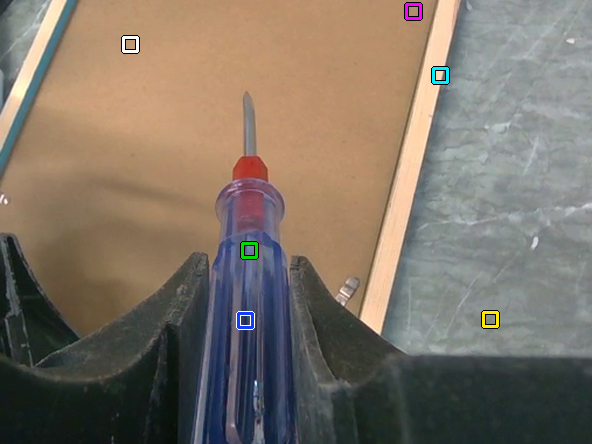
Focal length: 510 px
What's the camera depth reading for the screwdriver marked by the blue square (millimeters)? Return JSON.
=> {"result_mm": 126}
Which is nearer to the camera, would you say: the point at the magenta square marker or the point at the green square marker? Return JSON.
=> {"result": "point at the green square marker"}
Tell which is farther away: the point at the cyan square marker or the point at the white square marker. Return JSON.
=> {"result": "point at the white square marker"}
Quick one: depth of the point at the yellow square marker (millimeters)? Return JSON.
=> {"result_mm": 333}
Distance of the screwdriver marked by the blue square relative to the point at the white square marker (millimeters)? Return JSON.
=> {"result_mm": 369}
